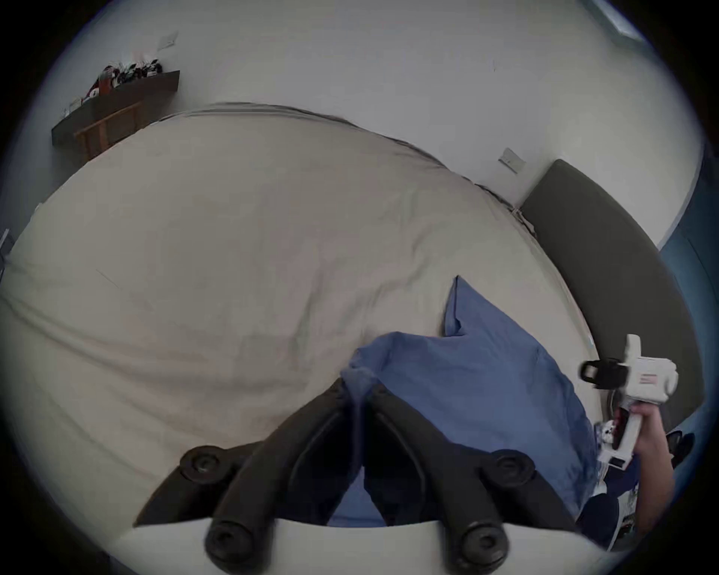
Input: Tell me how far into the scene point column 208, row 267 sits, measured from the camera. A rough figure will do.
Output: It's roughly 19cm from the lens.
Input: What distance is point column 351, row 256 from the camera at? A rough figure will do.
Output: 27cm.
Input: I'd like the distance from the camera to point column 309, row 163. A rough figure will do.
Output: That's 42cm.
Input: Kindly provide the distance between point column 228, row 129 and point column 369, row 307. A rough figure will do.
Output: Around 71cm.
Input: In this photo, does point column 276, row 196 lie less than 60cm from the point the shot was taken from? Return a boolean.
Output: true
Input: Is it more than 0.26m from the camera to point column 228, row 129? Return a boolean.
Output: true
